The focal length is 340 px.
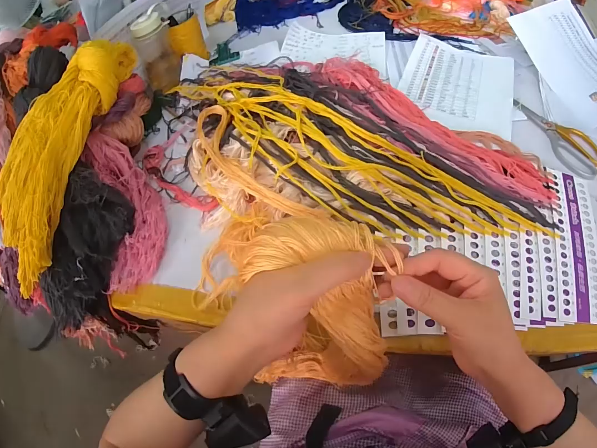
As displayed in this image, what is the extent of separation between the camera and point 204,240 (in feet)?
1.491

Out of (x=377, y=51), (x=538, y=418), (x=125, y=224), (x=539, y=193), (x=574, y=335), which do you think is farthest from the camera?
(x=377, y=51)

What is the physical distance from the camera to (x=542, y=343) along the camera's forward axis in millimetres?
306

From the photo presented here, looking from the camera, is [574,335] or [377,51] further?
[377,51]

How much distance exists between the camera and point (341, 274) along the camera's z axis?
0.234 metres

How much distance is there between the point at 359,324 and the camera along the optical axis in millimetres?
276

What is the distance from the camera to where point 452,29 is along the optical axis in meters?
0.601

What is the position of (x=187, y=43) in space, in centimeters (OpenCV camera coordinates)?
(-24.3, -35.3, 59.9)

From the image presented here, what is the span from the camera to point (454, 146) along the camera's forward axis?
0.436 m

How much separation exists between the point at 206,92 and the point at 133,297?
0.366 meters

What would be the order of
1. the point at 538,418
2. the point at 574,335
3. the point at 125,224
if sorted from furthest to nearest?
the point at 125,224 → the point at 574,335 → the point at 538,418

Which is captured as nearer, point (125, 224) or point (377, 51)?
point (125, 224)

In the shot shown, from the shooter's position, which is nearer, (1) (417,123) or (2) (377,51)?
(1) (417,123)

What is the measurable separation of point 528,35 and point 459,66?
177 millimetres

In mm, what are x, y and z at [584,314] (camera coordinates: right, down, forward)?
(351, 118, 306)

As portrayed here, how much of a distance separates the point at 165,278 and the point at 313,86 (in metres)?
0.361

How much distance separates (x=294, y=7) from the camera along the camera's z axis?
2.332 ft

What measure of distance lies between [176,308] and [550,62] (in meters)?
0.776

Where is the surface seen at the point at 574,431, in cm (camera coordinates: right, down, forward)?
(23.2, 19.3, 18.7)

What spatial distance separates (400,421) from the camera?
0.416 meters

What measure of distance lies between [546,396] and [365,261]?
192 mm

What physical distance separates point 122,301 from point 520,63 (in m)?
0.835

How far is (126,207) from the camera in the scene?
46.0 centimetres
